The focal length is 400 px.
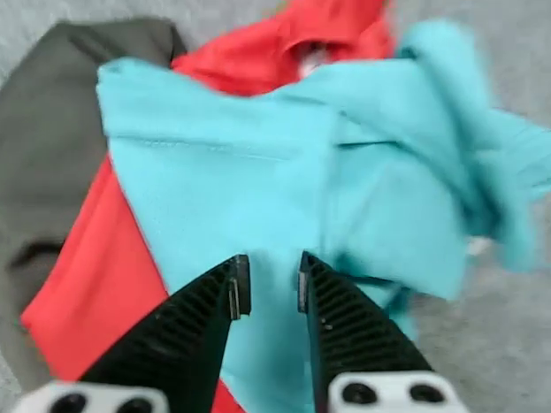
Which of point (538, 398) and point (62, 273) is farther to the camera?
point (538, 398)

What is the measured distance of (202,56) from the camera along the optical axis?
0.19m

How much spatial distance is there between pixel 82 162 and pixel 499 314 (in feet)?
0.73

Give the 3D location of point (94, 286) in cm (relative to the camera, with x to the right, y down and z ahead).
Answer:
(-8.3, 3.6, 18.2)

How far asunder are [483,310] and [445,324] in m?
0.02

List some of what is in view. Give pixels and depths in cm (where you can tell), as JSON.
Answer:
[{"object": "red shirt", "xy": [91, 286], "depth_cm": 18.2}, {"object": "dark grey shirt", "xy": [45, 127], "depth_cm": 19.0}, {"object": "teal shirt", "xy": [257, 171]}]

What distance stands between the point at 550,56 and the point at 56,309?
0.892ft

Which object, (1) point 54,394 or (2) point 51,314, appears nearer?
(1) point 54,394

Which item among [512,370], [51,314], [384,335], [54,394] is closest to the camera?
[54,394]

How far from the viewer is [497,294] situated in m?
0.21

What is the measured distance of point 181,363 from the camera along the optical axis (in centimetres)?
8.5

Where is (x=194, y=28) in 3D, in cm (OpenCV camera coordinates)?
(-4.2, -9.2, 20.7)

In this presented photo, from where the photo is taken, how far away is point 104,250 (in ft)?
0.60

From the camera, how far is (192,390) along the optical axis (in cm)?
8.2

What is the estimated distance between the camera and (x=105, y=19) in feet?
0.67

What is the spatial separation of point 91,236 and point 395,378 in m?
0.15

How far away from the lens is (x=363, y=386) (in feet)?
0.25

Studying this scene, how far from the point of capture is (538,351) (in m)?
0.21
